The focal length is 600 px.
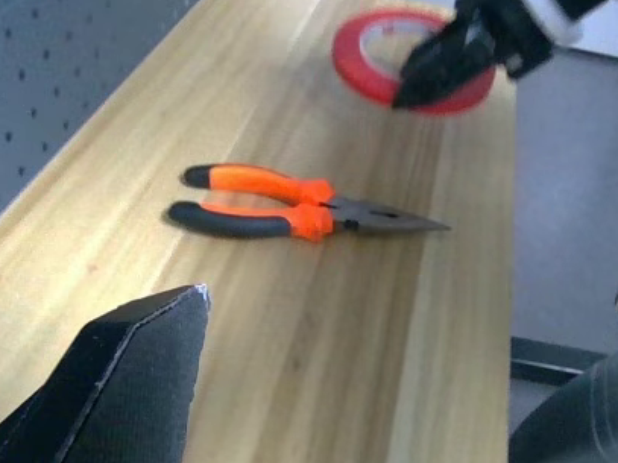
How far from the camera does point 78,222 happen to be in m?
0.357

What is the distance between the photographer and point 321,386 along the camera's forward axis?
291 mm

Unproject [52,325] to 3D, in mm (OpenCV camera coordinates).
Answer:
(-128, 47, 307)

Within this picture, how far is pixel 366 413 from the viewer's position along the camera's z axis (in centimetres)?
28.1

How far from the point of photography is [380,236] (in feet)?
1.193

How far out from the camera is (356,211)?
359 mm

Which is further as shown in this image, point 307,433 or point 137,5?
point 137,5

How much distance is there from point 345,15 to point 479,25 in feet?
0.776

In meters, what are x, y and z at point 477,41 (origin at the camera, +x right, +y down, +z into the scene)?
(0.099, -0.112, 0.348)

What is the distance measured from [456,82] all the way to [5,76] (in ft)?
0.854

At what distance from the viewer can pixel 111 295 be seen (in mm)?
321

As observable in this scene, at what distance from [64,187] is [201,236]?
94mm

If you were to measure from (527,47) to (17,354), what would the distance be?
0.317 meters

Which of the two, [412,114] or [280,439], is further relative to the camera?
[412,114]

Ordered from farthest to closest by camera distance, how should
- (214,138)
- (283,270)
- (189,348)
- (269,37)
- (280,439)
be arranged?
(269,37) → (214,138) → (283,270) → (280,439) → (189,348)

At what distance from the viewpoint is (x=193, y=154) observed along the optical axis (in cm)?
40.6

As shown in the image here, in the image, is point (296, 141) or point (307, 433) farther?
point (296, 141)

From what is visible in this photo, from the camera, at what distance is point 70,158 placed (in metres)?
0.396

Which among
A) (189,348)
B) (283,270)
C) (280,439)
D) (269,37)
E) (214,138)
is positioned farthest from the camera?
(269,37)

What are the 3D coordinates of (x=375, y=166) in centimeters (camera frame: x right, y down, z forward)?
(4.5, -4.4, 41.0)

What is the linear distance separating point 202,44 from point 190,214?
218 mm

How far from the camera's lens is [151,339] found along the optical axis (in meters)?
0.080
